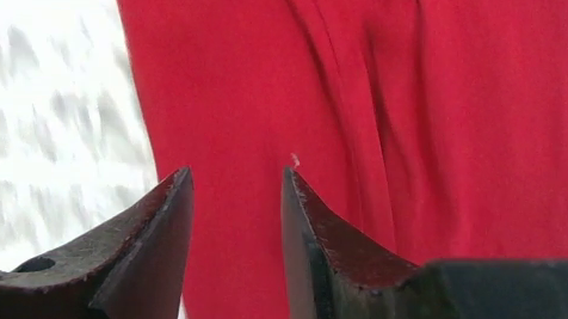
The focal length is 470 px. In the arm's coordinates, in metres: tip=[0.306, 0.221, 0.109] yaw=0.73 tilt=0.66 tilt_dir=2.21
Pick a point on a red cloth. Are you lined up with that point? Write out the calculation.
Red cloth: at (363, 10)
Spot straight below the gripper: (231, 120)
Error right in the image ≈ 0.063 m
Error up in the image ≈ 0.054 m
Image right, in the arm's axes = (cos(yaw), sin(yaw)) = (cos(0.73), sin(0.73)) = (0.745, 0.667)
Image up, in the arm's axes = (-sin(yaw), cos(yaw)) = (-0.667, 0.745)
Move = error right * image right + error up * image up = 0.063 * (0.745, 0.667) + 0.054 * (-0.667, 0.745) = (0.011, 0.082) m
Target = tip + move = (0.306, 0.221) + (0.011, 0.082) = (0.317, 0.303) m
Distance to move = sqrt(0.011^2 + 0.082^2) = 0.083 m
Lined up (within 0.02 m)? 0.083 >= 0.02, so no
